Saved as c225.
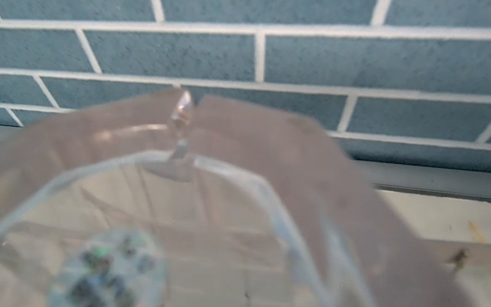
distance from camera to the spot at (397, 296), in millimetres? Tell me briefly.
155 mm, roughly.
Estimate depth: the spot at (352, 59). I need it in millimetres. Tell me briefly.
Around 176 mm.
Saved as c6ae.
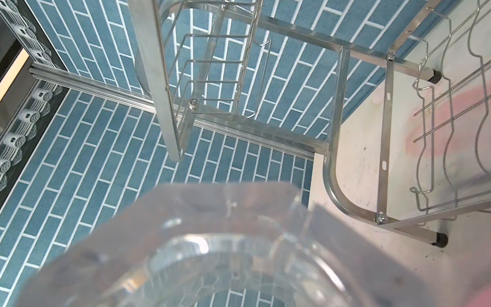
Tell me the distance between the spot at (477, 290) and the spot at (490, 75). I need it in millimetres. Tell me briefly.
Straight line: 228 mm.
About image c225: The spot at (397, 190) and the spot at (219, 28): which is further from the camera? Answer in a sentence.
I'd go with the spot at (397, 190).
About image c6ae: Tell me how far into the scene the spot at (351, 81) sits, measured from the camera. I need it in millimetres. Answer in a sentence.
It's about 633 mm away.
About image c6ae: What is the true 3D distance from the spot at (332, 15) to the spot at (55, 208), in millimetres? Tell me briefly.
Estimated: 804 mm.
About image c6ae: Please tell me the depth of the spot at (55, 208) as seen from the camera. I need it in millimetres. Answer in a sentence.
The spot at (55, 208) sits about 681 mm away.
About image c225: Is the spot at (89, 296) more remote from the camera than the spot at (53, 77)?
no
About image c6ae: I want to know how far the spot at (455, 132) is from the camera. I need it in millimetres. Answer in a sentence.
Its depth is about 344 mm.
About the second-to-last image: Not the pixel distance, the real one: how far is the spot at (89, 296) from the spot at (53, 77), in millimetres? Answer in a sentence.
That's roughly 167 mm.
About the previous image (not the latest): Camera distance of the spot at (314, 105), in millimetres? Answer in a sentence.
The spot at (314, 105) sits about 206 mm away.
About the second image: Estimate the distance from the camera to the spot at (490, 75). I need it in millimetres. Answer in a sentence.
The camera is 324 mm from the spot at (490, 75).
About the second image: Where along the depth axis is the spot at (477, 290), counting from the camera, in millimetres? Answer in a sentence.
It's roughly 252 mm from the lens.
